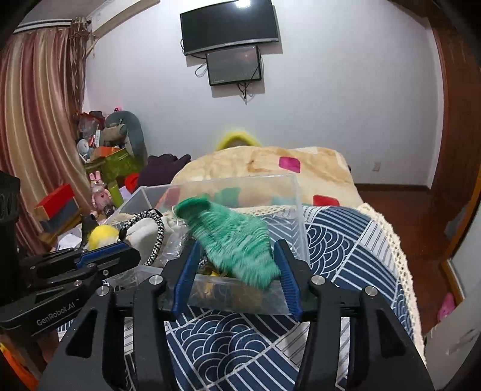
### Centring the yellow plush ball horizontally in the frame: does it need to travel right or left?
Right

### Looking at the green knitted sock, would the dark garment at pixel (161, 168) have to come closer to the camera or go farther from it to end up there?
Closer

### Keeping the yellow plush ball where it is, which way must the blue-and-white patterned cloth at pixel (219, 350) be moved to reach it, right or left?
Left

### With respect to the dark garment at pixel (161, 168), does the yellow plush ball appear down or up in the frame?
Down

### The dark garment at pixel (161, 168) is where the yellow plush ball needs to go. Does it have to move closer to the camera or farther from the camera?
Farther

